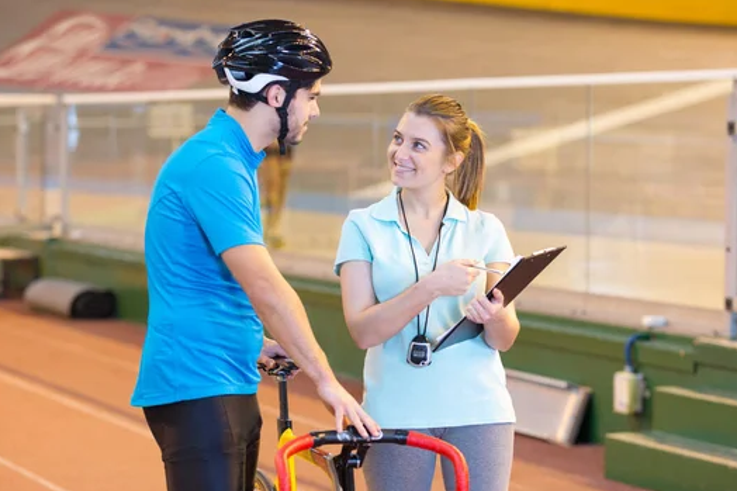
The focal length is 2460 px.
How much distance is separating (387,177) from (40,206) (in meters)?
9.78

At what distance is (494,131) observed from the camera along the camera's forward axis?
1590 centimetres

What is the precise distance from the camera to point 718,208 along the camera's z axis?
12939 mm

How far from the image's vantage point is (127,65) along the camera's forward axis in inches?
1730

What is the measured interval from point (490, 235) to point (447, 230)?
0.37 ft

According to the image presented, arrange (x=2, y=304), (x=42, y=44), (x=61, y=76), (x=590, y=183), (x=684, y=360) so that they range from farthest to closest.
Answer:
(x=42, y=44)
(x=61, y=76)
(x=2, y=304)
(x=590, y=183)
(x=684, y=360)

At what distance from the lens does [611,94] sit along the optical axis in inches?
552

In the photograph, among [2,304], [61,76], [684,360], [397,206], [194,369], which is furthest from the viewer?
[61,76]

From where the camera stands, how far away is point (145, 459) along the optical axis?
12727 millimetres

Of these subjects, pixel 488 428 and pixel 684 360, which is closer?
pixel 488 428

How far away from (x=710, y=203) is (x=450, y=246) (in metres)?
7.01

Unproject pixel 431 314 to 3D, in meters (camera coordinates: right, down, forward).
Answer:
(0.16, 0.18, 6.34)

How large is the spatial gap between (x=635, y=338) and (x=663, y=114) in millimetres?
2203

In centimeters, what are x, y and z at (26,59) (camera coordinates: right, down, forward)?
(-684, -371, 4914)

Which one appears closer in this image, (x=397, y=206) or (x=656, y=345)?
(x=397, y=206)

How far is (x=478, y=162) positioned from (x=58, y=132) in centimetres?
1924

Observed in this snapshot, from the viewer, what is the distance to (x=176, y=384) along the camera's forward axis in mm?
5336

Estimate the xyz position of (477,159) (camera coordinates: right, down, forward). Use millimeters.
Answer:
(296, -233, 6680)

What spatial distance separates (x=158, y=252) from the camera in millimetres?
5332

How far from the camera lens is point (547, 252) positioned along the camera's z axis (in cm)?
580

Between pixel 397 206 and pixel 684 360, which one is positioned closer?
pixel 397 206

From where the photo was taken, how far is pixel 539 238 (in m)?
15.3

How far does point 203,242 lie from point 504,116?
10.7m
